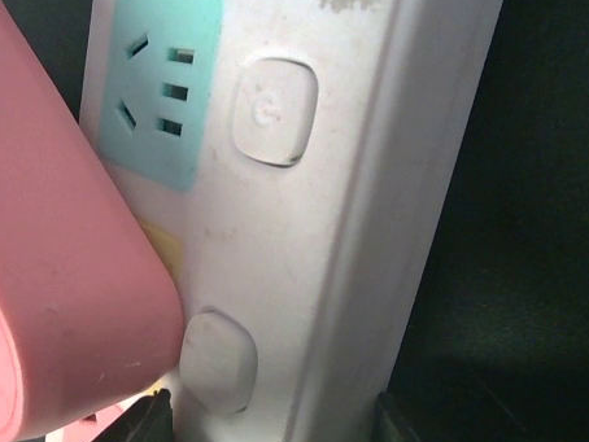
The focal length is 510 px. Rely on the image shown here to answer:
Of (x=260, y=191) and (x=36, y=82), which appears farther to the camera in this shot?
(x=36, y=82)

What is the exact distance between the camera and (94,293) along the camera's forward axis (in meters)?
0.078

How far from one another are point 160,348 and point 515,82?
0.238 feet

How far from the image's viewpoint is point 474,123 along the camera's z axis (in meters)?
0.086

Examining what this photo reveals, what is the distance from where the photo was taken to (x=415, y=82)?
0.224 feet

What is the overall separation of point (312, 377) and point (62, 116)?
69 mm

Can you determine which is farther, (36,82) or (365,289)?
(36,82)

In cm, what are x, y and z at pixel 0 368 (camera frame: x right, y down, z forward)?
(-4.2, 2.1, 6.9)

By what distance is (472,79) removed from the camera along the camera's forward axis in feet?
0.258

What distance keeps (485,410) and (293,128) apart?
56 millimetres

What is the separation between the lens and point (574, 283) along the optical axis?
0.077m

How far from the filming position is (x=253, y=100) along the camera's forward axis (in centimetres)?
7.8

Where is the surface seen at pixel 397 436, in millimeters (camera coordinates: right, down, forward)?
(15, 32, 76)

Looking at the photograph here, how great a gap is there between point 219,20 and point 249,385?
59 mm

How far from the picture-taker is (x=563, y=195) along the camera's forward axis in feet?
0.254

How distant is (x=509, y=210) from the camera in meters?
0.082

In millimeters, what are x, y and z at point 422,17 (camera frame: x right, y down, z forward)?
(16, -25, 65)

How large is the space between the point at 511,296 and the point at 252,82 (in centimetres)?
5.3

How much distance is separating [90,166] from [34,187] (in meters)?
0.013

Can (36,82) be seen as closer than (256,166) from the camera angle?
No

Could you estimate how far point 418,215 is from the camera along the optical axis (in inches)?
3.12
